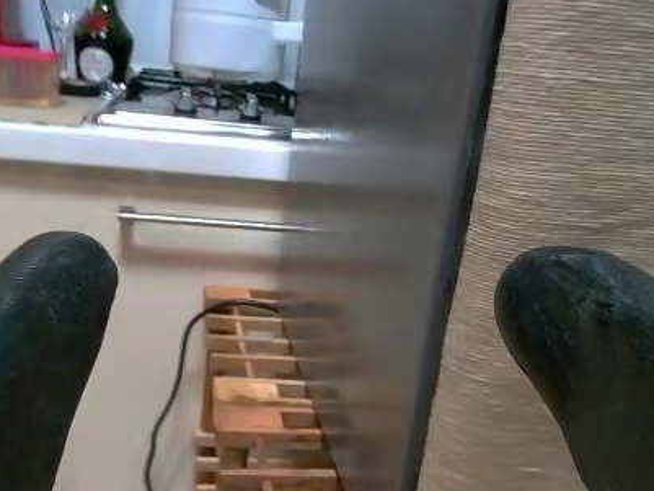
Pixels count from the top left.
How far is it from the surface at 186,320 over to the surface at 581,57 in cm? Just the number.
58.5
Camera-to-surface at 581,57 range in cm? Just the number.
22.3
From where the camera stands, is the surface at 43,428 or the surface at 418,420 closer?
surface at 43,428
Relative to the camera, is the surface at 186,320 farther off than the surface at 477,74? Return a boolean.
True
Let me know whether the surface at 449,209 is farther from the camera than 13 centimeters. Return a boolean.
True
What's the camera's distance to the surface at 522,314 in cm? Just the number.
10.1
